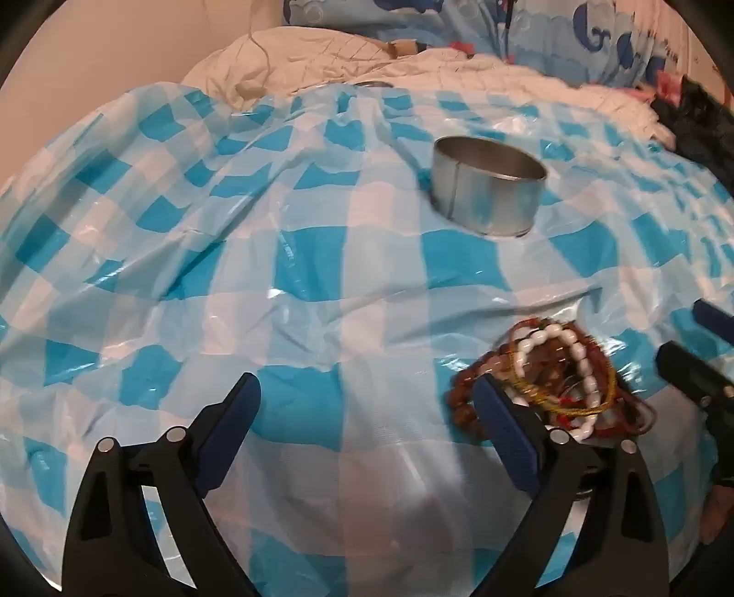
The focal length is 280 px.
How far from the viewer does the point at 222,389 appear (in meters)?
0.14

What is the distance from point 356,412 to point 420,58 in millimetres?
928

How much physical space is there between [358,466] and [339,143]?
1.051 ft

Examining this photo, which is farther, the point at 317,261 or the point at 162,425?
the point at 317,261

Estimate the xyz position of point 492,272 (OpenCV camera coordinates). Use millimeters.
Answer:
(86, -19, 176)

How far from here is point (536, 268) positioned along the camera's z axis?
17.3 centimetres

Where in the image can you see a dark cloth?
(697, 129)

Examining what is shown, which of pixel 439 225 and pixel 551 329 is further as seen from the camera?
pixel 439 225

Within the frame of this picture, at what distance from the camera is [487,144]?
22.6 centimetres

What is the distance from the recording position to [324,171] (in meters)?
0.27

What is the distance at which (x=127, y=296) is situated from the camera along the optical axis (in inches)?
6.51

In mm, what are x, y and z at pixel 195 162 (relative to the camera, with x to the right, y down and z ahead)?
(-234, -190, 308)

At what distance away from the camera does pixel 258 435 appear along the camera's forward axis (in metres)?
0.12

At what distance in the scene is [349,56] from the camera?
2.116ft

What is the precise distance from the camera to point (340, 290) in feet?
0.61

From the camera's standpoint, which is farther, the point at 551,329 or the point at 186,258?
the point at 186,258

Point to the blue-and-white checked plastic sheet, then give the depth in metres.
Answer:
[321,276], 0.190 metres

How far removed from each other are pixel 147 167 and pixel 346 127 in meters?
0.25

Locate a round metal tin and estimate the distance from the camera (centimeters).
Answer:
(489, 186), 17.3 centimeters

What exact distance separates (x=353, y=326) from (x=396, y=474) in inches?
3.73
